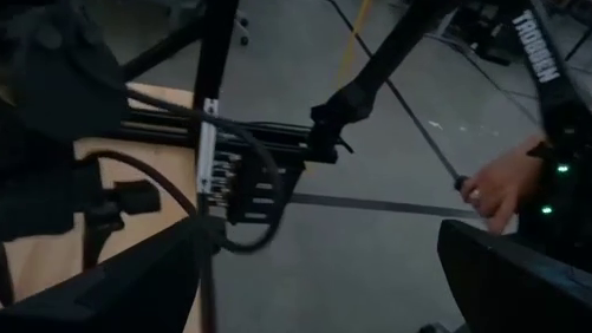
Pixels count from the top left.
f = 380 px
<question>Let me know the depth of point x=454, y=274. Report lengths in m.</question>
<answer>0.099 metres.</answer>
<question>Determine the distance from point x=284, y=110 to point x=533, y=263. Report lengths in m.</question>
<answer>2.604 metres.</answer>
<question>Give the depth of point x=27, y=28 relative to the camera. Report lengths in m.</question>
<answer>0.219 metres.</answer>
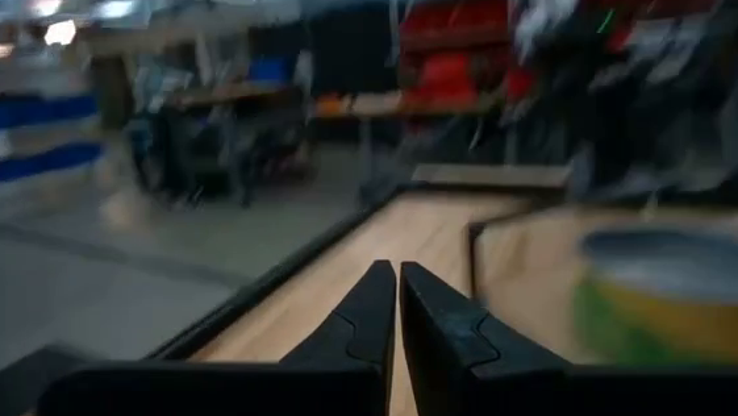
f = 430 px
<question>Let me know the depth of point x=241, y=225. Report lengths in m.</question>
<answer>3.365 metres.</answer>
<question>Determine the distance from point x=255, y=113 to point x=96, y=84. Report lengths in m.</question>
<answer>1.913 metres.</answer>
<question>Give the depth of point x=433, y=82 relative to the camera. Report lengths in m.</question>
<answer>3.225 metres.</answer>
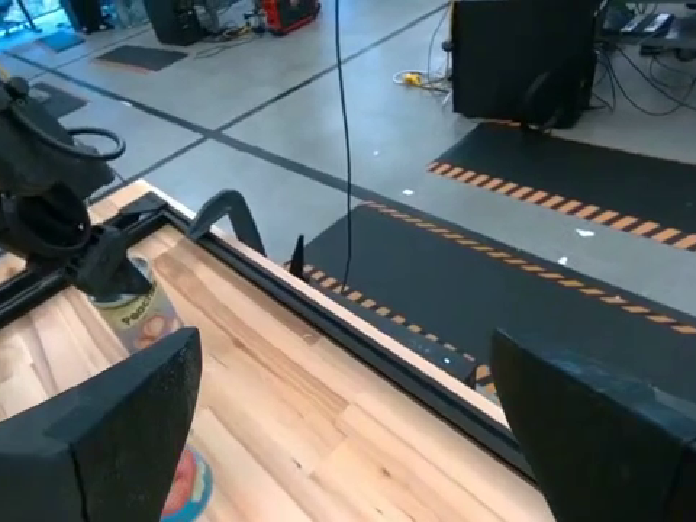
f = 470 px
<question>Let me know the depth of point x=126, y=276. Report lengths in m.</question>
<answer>0.412 metres.</answer>
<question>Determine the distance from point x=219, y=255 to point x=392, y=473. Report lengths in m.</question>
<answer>0.360 metres.</answer>
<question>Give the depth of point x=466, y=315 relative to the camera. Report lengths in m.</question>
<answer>1.541 metres.</answer>
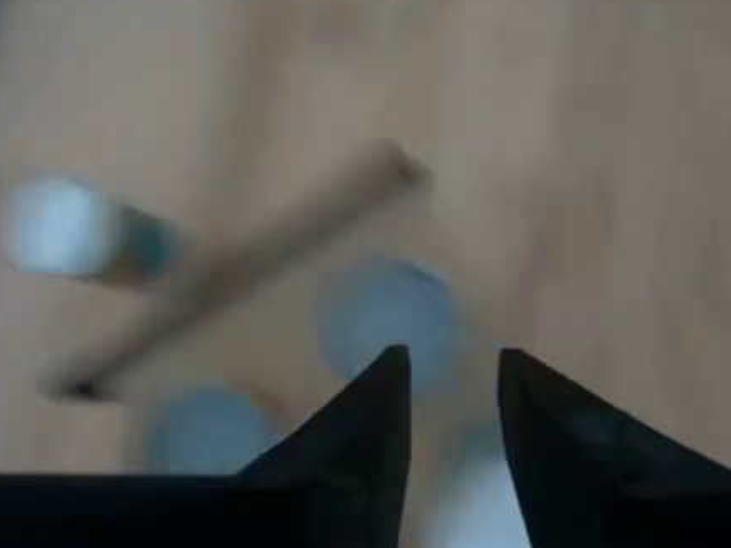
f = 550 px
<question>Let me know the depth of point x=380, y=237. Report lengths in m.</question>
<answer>0.437 metres.</answer>
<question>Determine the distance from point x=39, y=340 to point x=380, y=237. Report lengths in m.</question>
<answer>0.287 metres.</answer>
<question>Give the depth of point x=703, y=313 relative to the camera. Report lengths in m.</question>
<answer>0.398 metres.</answer>
